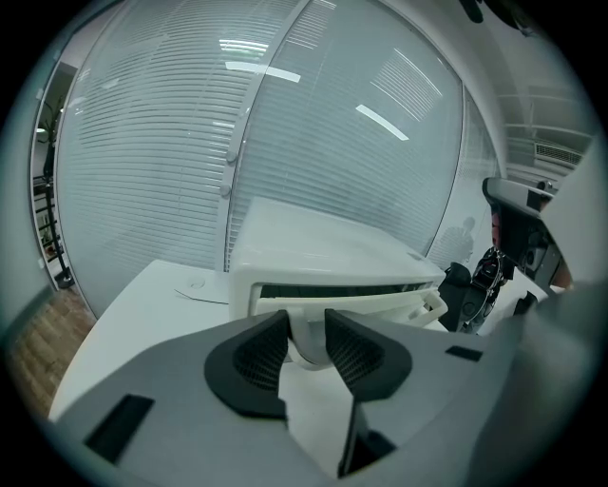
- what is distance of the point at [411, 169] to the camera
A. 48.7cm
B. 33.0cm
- A
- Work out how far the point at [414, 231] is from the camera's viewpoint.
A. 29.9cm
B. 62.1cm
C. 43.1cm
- B
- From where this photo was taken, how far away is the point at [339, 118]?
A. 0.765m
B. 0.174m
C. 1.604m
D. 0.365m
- D
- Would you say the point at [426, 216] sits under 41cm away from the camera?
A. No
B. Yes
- A
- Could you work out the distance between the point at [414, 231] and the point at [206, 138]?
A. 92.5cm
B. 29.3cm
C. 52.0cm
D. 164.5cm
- A
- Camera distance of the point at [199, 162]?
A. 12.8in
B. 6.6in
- A
